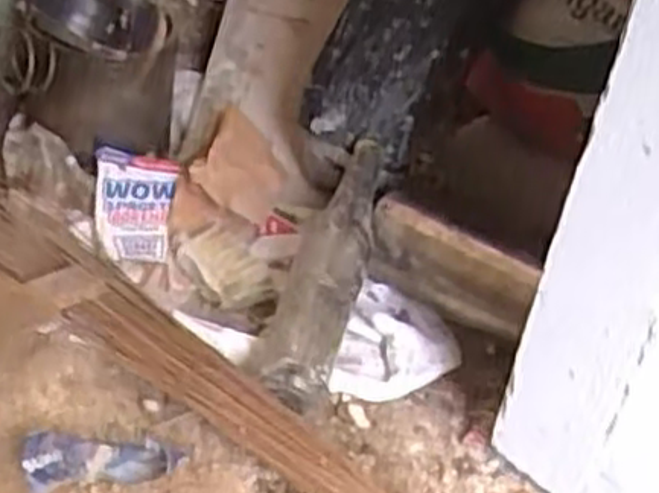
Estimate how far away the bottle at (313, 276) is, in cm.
83.7
